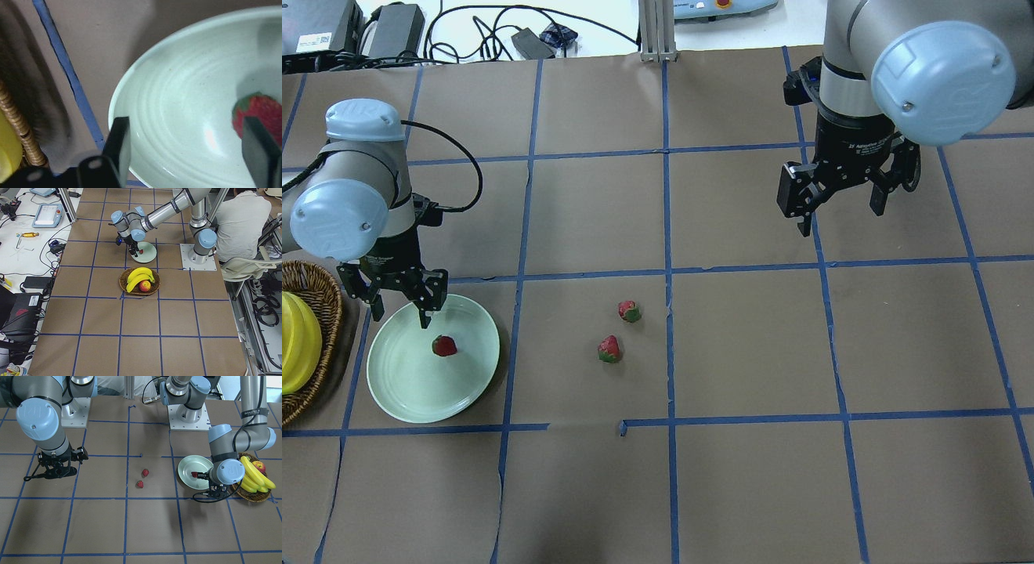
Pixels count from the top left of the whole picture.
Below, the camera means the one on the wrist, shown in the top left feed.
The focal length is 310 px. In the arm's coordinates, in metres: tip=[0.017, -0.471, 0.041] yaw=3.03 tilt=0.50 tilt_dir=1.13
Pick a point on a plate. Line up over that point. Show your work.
Plate: at (172, 95)
Spot straight below the gripper: (194, 81)
Gap right in the image ≈ -0.013 m
Gap up in the image ≈ -0.015 m
Image right, in the arm's axes = (cos(yaw), sin(yaw)) = (cos(3.03), sin(3.03)) = (-0.994, 0.111)
Image up, in the arm's axes = (-sin(yaw), cos(yaw)) = (-0.111, -0.994)
Move = gap right × image right + gap up × image up = -0.013 × (-0.994, 0.111) + (-0.015) × (-0.111, -0.994) = (0.015, 0.013) m
New position = tip + move = (0.017, -0.471) + (0.015, 0.013) = (0.032, -0.458) m
Distance to move = √(0.015² + 0.013²) = 0.01985 m
Lined up to begin with (within 0.02 m)? 0.01985 < 0.02, so yes
